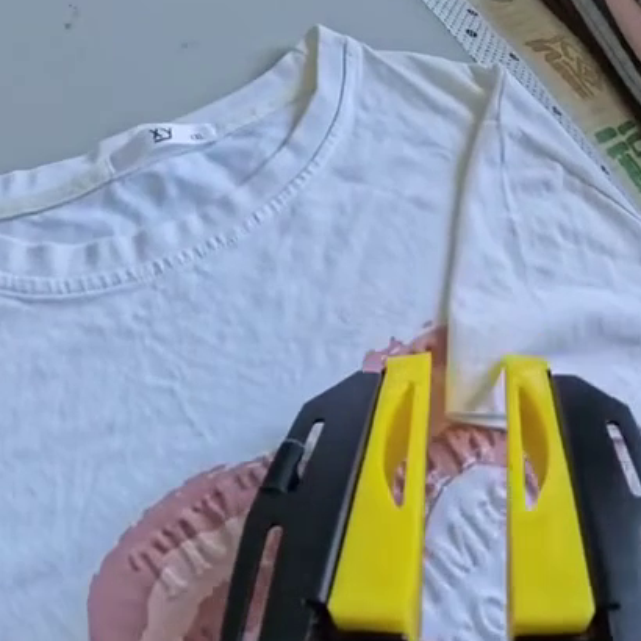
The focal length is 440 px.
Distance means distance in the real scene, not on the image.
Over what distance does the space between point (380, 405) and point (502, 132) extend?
22.2 centimetres

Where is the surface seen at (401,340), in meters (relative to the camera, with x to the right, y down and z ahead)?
(0.033, 0.008, 0.183)

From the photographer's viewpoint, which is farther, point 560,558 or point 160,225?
point 160,225

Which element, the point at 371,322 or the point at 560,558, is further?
the point at 371,322

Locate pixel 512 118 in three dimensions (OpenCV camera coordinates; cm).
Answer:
(11.7, -13.7, 25.4)

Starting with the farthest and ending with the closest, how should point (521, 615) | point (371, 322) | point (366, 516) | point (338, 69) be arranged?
point (338, 69) → point (371, 322) → point (366, 516) → point (521, 615)

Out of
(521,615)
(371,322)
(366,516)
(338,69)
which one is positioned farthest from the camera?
(338,69)

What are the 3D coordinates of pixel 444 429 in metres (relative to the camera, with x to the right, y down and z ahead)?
(0.049, 0.045, 0.171)

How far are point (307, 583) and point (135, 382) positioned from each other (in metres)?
0.12

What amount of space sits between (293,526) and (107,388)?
11.3 cm

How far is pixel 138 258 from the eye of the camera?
0.597ft

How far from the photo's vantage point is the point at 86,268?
177 mm

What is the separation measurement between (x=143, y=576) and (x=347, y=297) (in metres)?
0.13

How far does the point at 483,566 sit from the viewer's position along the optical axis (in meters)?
0.15

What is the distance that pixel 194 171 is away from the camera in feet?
0.66

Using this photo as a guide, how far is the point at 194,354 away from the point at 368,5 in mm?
282

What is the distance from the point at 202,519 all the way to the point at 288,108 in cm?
19.5

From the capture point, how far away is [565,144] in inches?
10.13

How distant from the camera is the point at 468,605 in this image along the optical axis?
14.1cm

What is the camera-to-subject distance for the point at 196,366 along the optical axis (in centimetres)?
16.8

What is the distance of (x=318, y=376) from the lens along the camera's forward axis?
173mm

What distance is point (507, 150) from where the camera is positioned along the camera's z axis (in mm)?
240

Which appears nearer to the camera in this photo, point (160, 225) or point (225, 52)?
point (160, 225)
